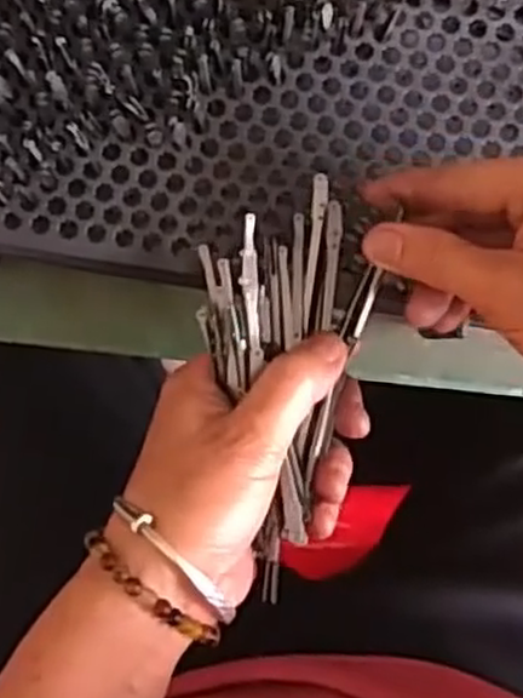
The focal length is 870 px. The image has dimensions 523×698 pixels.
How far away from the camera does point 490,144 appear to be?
365 mm

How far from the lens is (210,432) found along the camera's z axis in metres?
0.323

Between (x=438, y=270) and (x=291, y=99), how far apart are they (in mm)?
105

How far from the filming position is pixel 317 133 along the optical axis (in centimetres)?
36.4

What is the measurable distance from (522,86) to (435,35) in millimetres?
43

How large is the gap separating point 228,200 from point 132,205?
0.131 feet

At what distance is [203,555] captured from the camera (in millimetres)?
310

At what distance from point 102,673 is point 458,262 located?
0.186 metres

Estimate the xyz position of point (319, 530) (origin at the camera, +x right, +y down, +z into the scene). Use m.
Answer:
(0.021, 0.066, 0.337)

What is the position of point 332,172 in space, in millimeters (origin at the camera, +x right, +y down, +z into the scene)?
(30, -76, 364)

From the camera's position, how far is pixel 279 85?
36.1 cm

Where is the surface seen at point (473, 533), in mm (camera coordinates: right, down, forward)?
(117, 99, 506)

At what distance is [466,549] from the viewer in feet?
1.658

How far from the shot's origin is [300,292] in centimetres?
35.0

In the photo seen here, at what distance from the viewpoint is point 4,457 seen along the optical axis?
54.2 cm

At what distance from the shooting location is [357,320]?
1.123 ft

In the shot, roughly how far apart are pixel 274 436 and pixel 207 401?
30 millimetres
